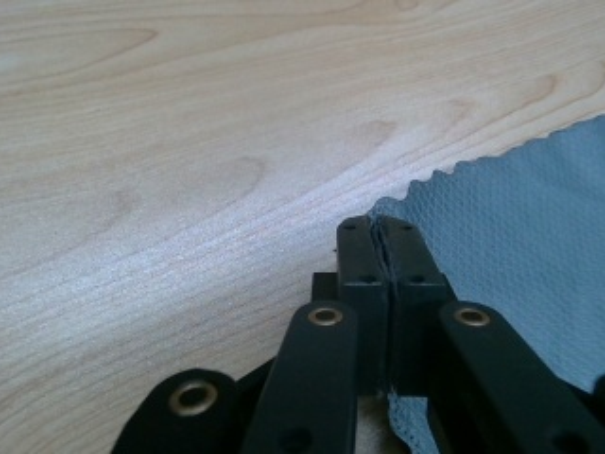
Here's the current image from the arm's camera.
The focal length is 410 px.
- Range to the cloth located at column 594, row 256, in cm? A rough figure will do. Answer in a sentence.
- The estimated depth of the cloth located at column 594, row 256 from the camera is 14 cm.
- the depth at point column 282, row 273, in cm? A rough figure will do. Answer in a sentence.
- The estimated depth of point column 282, row 273 from the camera is 12 cm.
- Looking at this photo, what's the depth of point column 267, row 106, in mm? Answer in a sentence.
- Measured from the camera, point column 267, row 106 is 147 mm away.
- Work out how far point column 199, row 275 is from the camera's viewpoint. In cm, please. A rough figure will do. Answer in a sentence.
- The range from the camera to point column 199, row 275 is 12 cm.
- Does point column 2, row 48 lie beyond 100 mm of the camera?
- yep
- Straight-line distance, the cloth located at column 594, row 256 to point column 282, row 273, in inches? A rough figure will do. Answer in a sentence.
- The distance from the cloth located at column 594, row 256 to point column 282, row 273 is 4 in.
